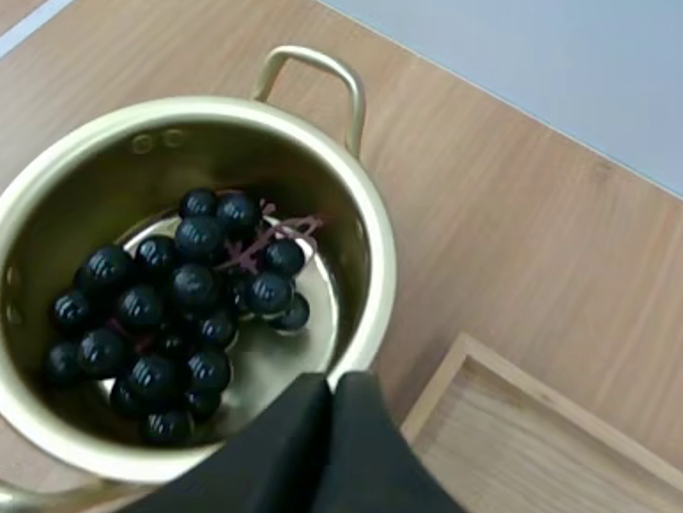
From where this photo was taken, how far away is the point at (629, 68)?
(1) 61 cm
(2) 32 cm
(2) 32 cm
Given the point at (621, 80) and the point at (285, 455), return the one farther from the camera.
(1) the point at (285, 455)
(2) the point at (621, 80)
(2) the point at (621, 80)
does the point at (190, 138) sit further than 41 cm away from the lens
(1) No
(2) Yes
(1) No
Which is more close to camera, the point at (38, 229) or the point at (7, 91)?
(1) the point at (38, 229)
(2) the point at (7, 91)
(1) the point at (38, 229)
